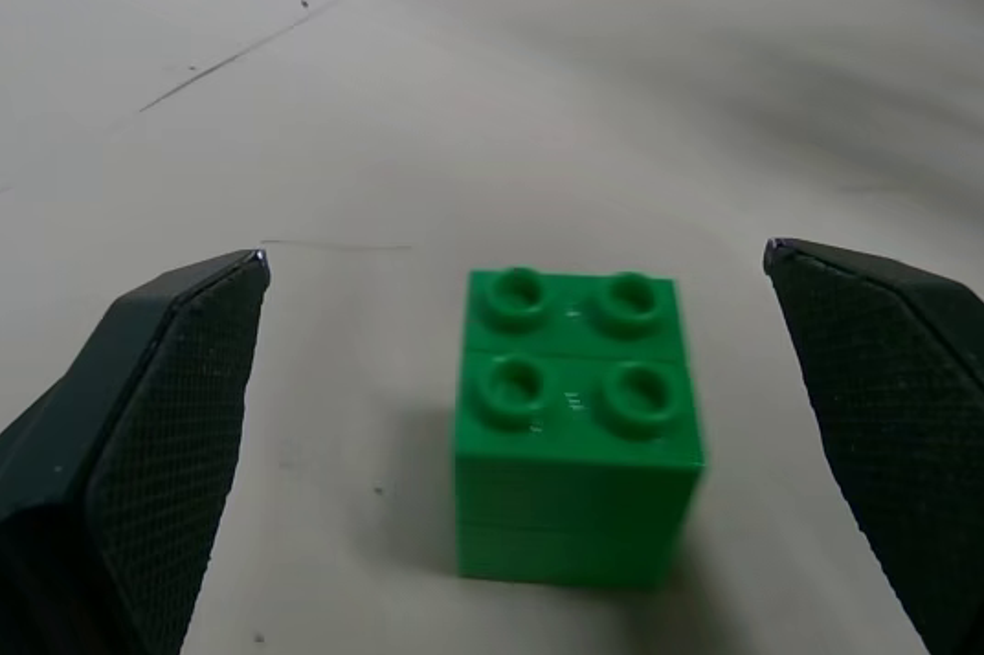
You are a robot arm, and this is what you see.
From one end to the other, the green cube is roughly 4.8 cm.
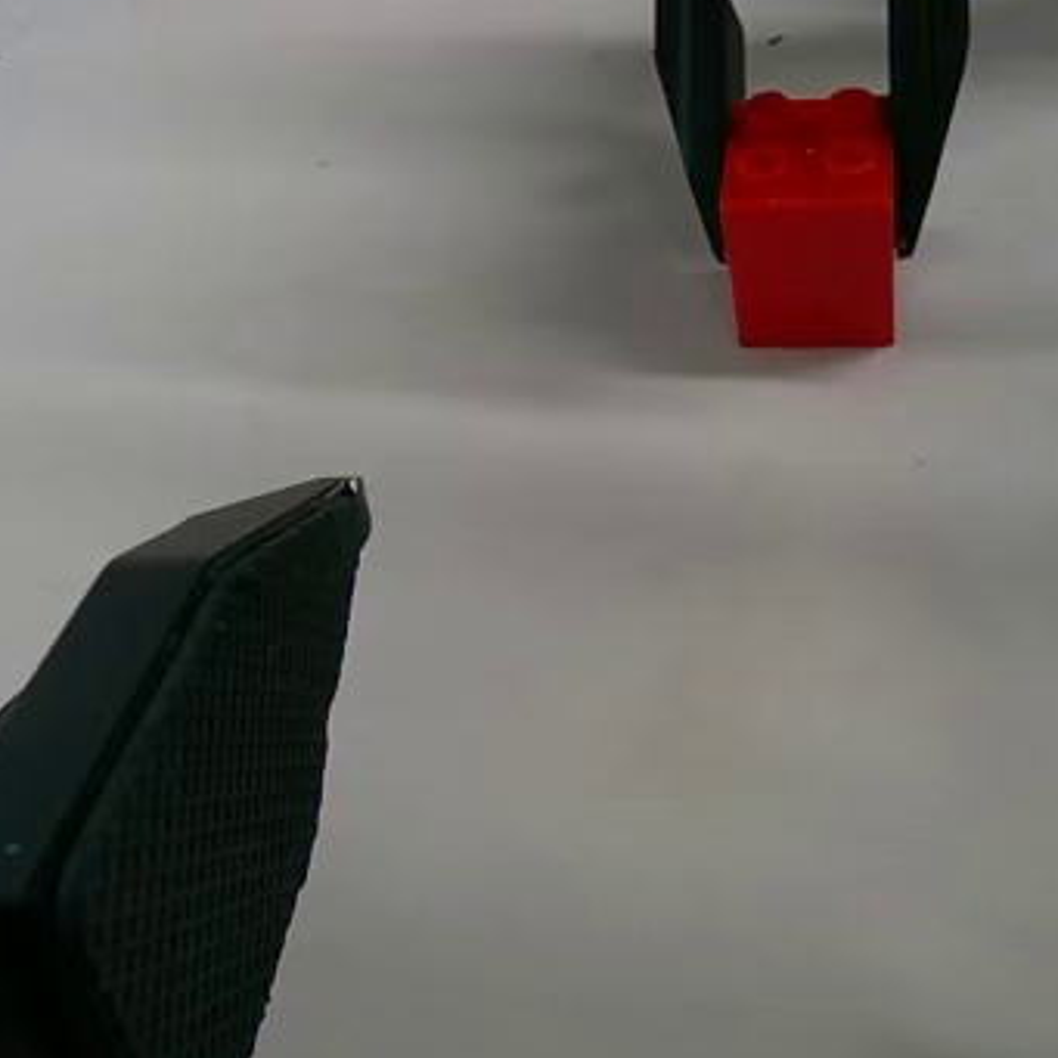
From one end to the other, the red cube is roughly 4.8 cm.
